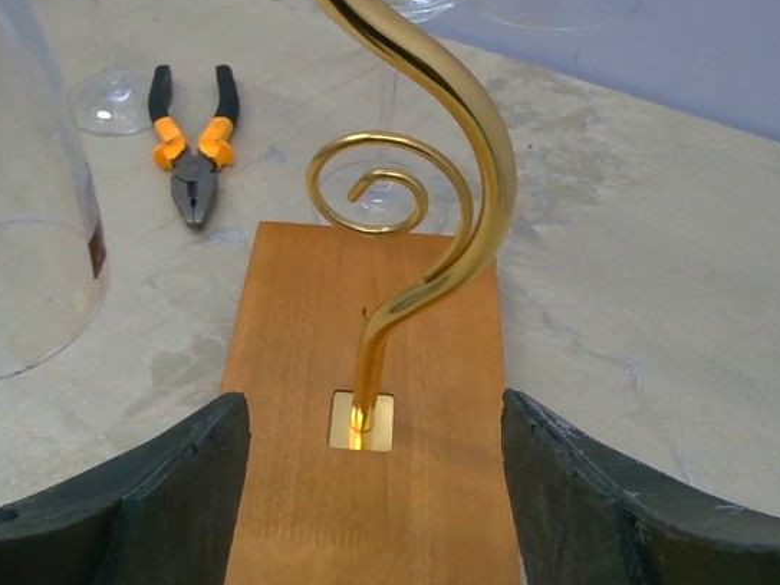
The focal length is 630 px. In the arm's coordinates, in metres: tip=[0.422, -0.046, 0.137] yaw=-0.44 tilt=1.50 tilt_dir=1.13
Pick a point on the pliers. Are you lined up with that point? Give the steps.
Pliers: pixel (194, 167)
Going straight down, the gripper lands at: (363, 542)
Offset right in the picture: about -0.098 m
Offset up in the picture: about 0.206 m
Picture right, in the arm's axes = (cos(yaw), sin(yaw)) = (cos(-0.44), sin(-0.44)) = (0.905, -0.426)
Picture up, in the arm's axes = (-sin(yaw), cos(yaw)) = (0.426, 0.905)
Move = offset right * picture right + offset up * picture up = -0.098 * (0.905, -0.426) + 0.206 * (0.426, 0.905) = (-0.001, 0.228) m
New position = tip + move = (0.422, -0.046) + (-0.001, 0.228) = (0.421, 0.182) m
Distance to move = sqrt((-0.001)^2 + 0.228^2) = 0.228 m
Lined up (within 0.02 m)? 0.228 >= 0.02, so no
